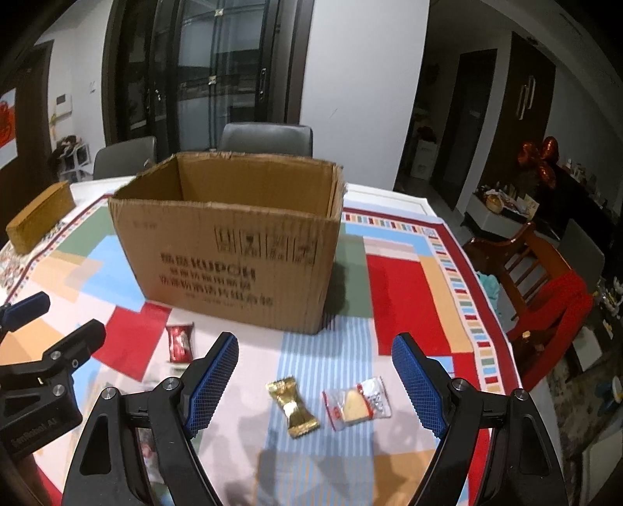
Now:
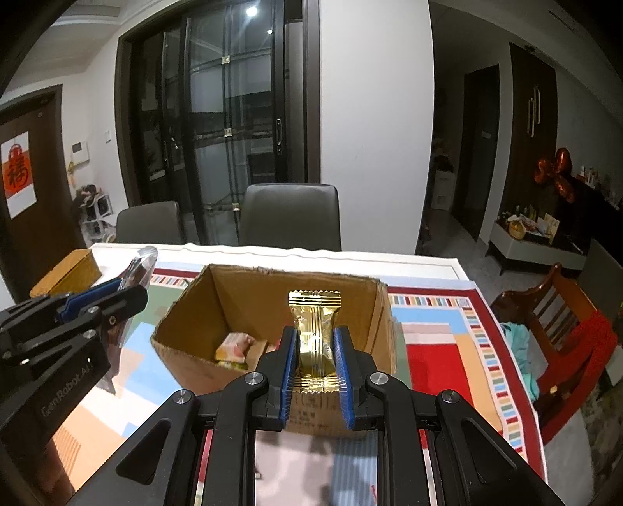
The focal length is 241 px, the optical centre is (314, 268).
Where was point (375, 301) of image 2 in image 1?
[331, 186]
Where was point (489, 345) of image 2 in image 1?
[455, 270]
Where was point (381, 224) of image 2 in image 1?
[355, 176]
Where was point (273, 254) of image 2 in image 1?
hidden
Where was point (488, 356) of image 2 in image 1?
[454, 279]
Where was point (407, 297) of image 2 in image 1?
[371, 218]
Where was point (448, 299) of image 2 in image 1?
[414, 226]
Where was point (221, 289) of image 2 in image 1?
[184, 178]
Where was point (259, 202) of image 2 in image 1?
[234, 139]
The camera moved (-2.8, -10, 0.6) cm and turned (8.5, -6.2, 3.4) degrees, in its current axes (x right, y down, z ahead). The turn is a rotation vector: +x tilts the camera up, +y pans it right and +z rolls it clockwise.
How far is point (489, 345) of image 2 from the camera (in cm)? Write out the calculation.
Same point in image 1: (455, 270)
Lens distortion: too large to triangulate
Depth ~ 34.3 cm
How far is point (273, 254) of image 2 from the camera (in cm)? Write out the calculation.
Same point in image 1: hidden, so can't triangulate
Depth ~ 62.6 cm
